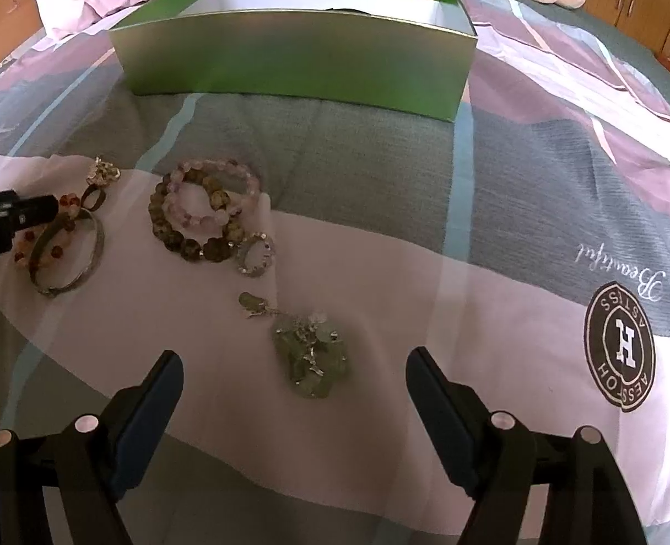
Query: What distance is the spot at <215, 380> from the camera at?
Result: Its depth is about 13.6 centimeters.
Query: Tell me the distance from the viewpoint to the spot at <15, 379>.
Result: The depth is 12.0 centimeters.
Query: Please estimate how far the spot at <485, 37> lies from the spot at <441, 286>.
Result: It comes to 36.7 centimeters.
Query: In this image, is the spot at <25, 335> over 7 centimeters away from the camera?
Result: yes
